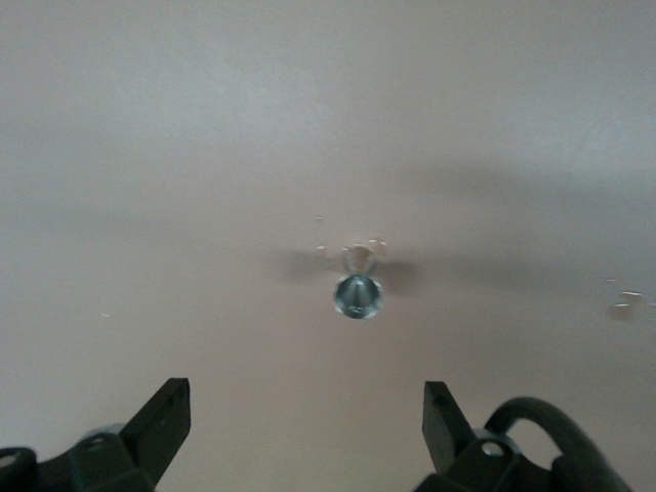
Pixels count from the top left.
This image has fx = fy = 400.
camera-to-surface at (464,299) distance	51cm
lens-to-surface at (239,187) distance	49cm
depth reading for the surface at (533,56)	42cm
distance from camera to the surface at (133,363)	57cm
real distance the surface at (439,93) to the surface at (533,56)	10cm
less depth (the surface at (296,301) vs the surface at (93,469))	the surface at (93,469)
